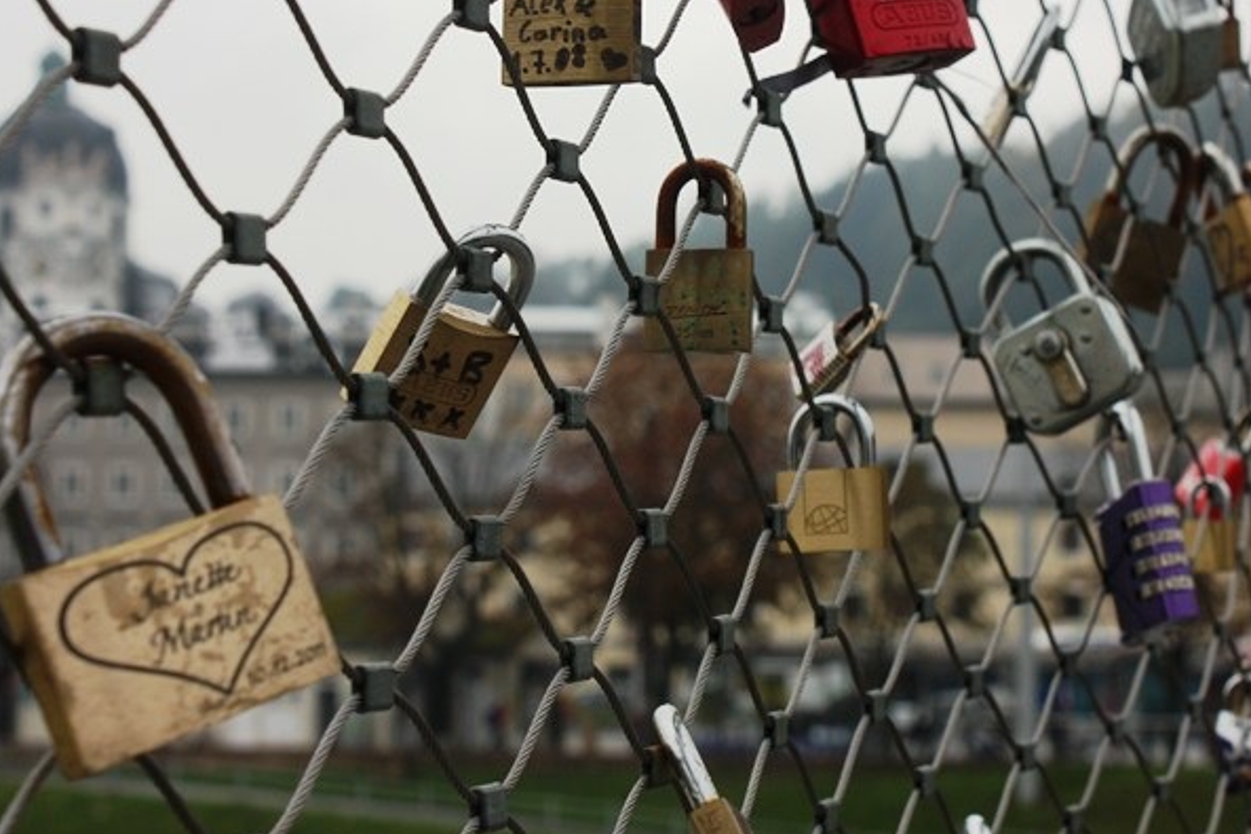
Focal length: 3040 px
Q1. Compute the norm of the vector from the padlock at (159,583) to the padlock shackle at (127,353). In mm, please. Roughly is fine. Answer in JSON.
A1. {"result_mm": 46}

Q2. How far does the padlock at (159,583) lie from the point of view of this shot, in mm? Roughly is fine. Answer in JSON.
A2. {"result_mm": 496}

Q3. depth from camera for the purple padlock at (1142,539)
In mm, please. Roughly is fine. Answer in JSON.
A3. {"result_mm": 858}

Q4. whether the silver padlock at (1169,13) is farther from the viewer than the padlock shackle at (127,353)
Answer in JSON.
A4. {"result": true}

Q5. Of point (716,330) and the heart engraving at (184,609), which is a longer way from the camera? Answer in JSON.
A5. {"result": "point (716,330)"}

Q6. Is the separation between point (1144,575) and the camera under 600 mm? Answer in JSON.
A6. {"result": false}

